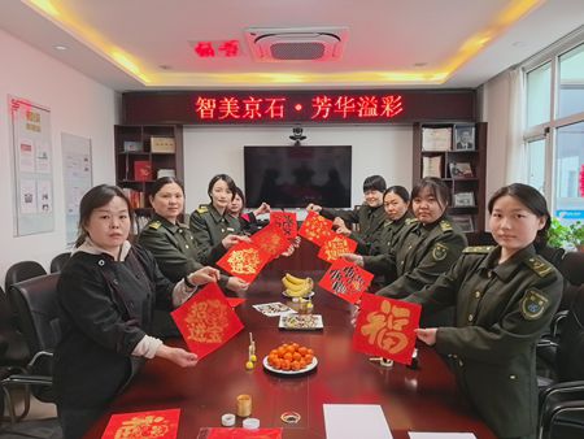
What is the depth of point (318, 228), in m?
3.294
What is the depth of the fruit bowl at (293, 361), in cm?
175.8
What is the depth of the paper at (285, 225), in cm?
340.0
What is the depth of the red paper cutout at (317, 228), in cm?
330.0
